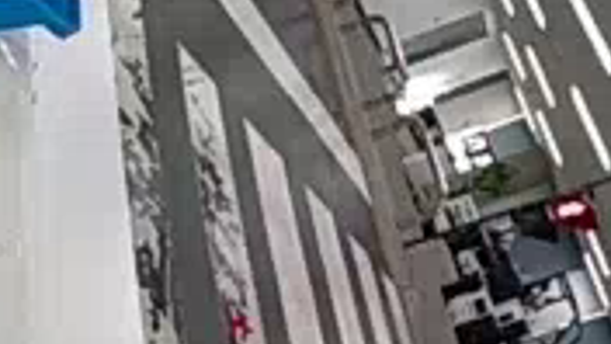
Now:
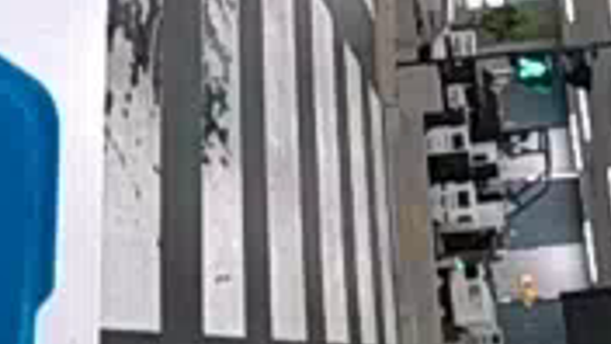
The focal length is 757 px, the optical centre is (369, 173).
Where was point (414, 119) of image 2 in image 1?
[433, 295]
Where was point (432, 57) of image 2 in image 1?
[436, 231]
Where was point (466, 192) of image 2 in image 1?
out of view
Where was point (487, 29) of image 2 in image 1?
[482, 189]
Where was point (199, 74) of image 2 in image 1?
[217, 304]
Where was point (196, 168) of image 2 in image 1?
out of view
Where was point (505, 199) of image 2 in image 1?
out of view
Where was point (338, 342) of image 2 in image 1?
out of view
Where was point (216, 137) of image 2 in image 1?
out of view
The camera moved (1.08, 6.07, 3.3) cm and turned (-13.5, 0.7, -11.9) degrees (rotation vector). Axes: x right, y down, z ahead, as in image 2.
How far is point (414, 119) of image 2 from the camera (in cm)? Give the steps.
Same point in image 1: (433, 295)
Lens distortion: small
Without the rotation = (433, 295) rotated by (13.5, -0.7, 11.9) degrees = (415, 126)
Shift in y = 126 - 119 = 7 px, too small to triangulate
Estimated depth ≈ 757.8 cm
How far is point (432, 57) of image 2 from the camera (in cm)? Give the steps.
Same point in image 1: (436, 231)
Lens distortion: small
Without the rotation = (436, 231) rotated by (13.5, -0.7, 11.9) degrees = (432, 65)
Shift in y = 65 - 57 = 8 px, too small to triangulate
Estimated depth ≈ 749.4 cm
